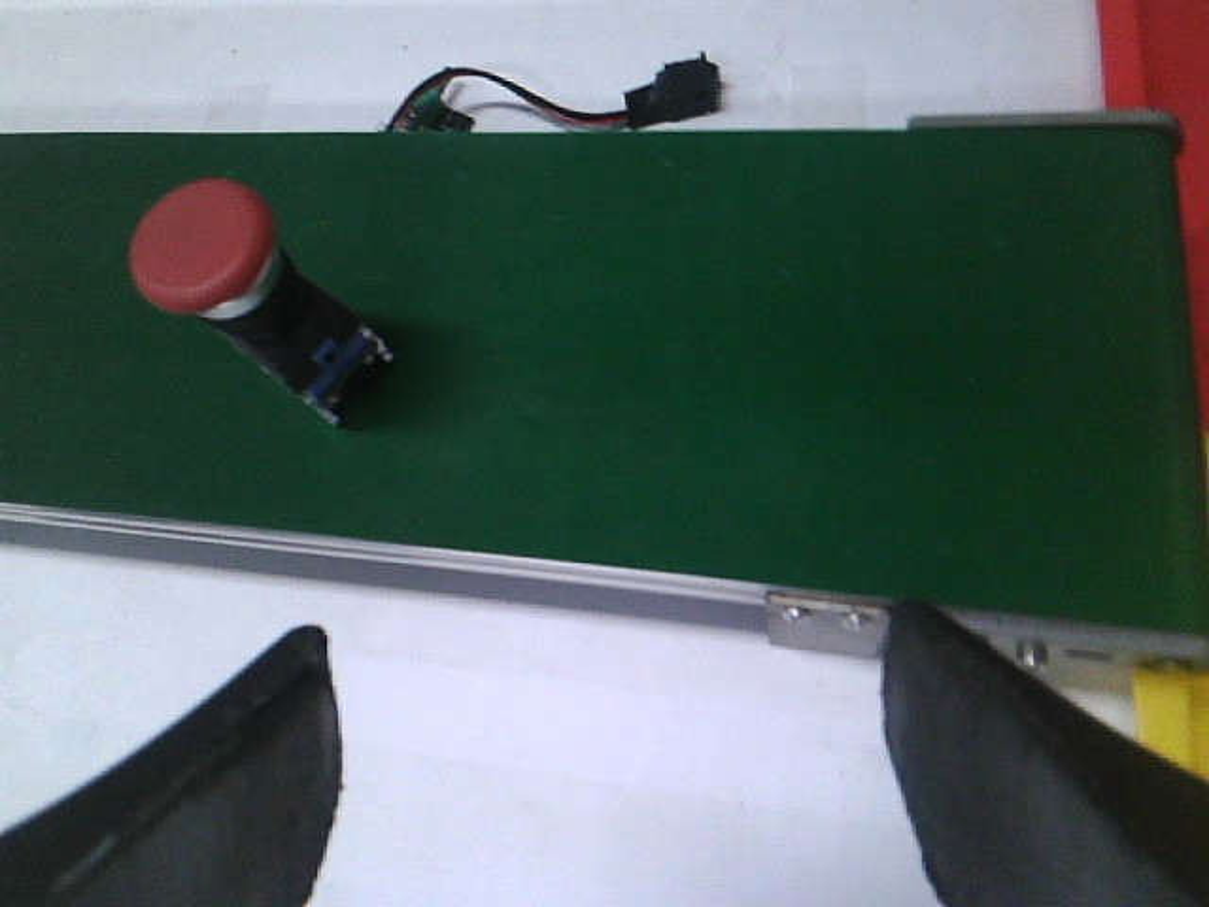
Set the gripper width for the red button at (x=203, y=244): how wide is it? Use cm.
About 3.6 centimetres

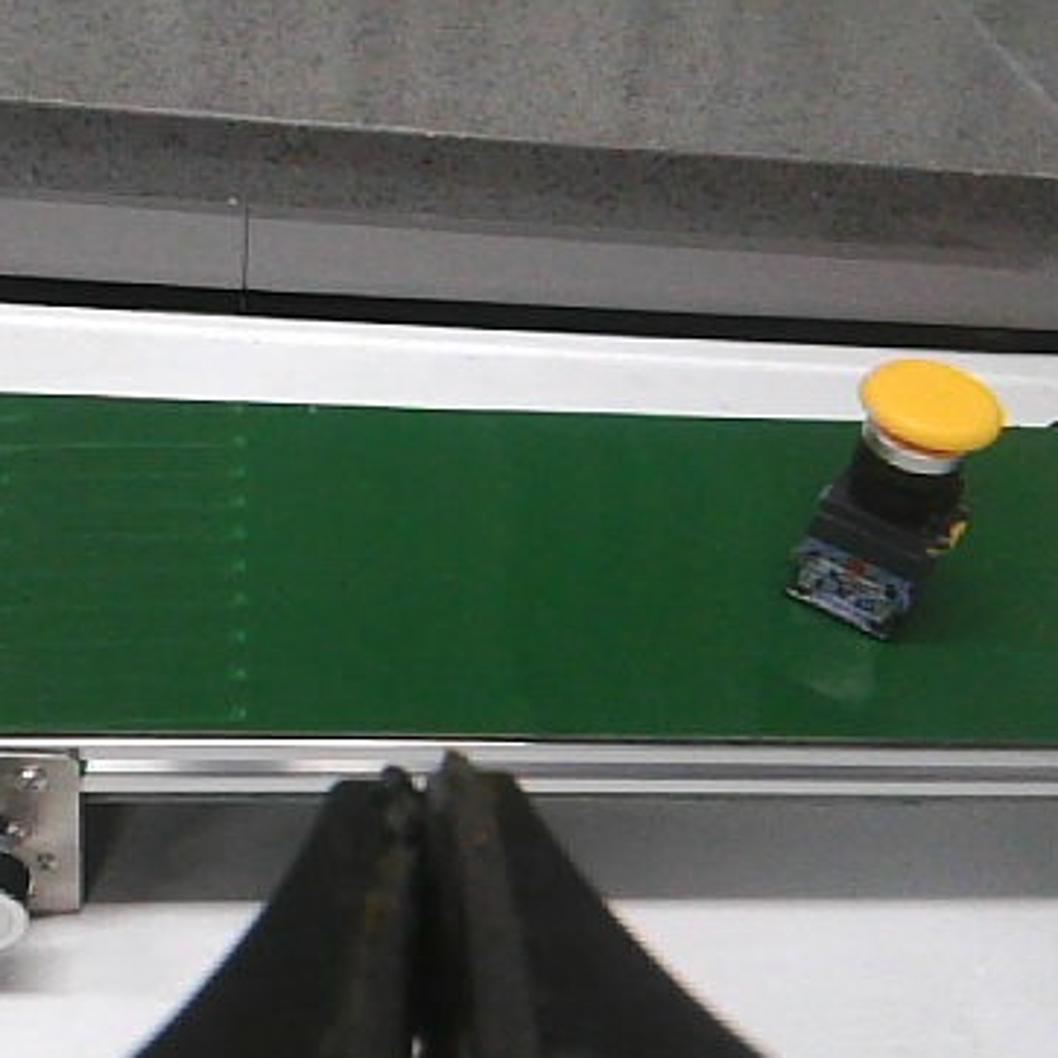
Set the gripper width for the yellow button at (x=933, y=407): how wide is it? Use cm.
About 3.7 centimetres

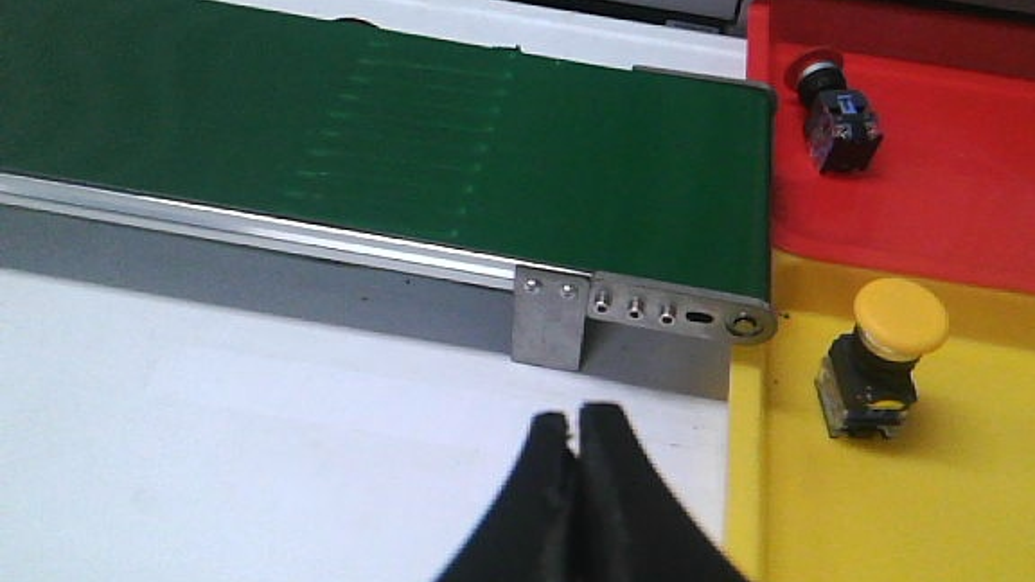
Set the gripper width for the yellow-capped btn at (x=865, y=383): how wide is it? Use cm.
About 3.9 centimetres

